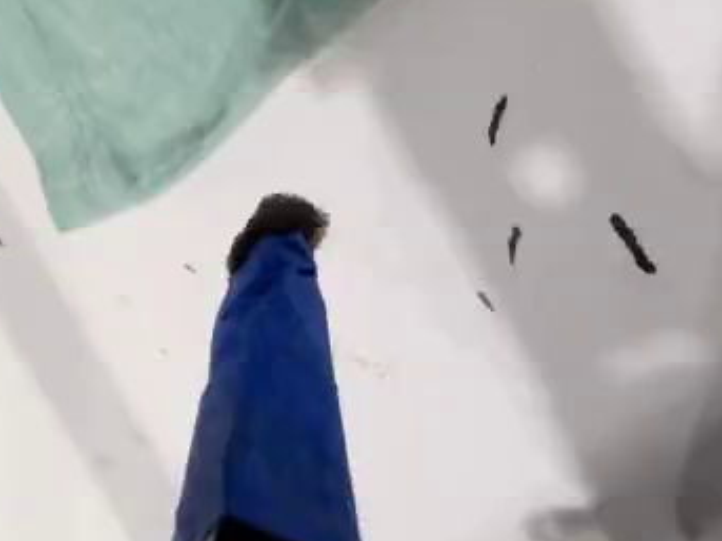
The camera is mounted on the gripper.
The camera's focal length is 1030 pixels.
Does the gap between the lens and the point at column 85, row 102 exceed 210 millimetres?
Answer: yes
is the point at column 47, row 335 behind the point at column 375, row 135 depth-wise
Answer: yes
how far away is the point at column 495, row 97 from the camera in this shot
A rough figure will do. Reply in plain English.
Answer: It's roughly 242 millimetres from the lens.
